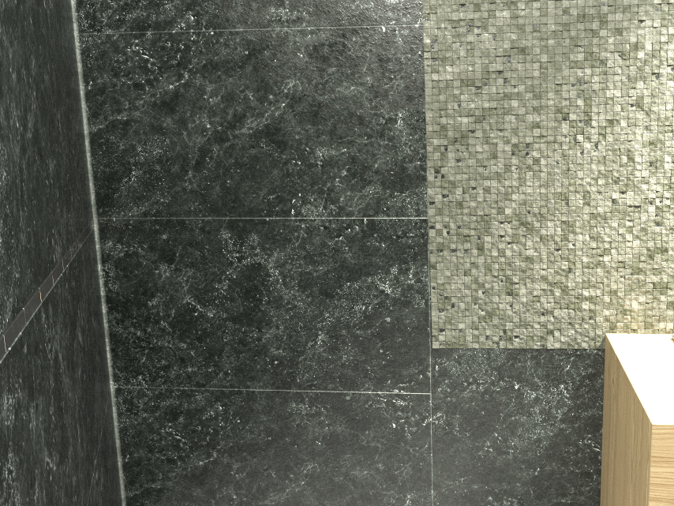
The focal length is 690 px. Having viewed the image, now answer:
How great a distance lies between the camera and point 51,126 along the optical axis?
1564mm

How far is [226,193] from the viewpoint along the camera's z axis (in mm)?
2156

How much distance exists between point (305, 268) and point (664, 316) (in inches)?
42.6

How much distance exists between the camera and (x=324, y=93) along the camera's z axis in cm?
203

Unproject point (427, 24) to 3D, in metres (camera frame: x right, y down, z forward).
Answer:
(0.26, -0.65, 1.93)

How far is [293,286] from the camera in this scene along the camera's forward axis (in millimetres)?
2162

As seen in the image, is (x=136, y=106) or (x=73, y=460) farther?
(x=136, y=106)

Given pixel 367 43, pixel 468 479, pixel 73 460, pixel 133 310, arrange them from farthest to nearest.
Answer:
1. pixel 133 310
2. pixel 468 479
3. pixel 367 43
4. pixel 73 460

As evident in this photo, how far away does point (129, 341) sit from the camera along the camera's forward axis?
2.32 m

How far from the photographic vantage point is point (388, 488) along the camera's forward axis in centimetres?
221

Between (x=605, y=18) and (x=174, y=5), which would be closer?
(x=605, y=18)

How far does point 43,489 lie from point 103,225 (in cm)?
122

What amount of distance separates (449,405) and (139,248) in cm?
108

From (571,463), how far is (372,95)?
1.27 metres

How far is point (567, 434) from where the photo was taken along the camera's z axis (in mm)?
2046

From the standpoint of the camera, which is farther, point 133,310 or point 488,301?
point 133,310

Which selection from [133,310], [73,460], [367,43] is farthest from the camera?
[133,310]

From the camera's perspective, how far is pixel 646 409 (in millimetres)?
1421

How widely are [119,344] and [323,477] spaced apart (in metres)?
0.78

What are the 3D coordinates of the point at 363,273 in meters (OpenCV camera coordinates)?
(0.08, 0.06, 2.10)

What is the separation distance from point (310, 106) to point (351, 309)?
24.5 inches

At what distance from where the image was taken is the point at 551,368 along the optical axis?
2.02 meters

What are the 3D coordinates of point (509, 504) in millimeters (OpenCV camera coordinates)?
(542, 794, 2129)
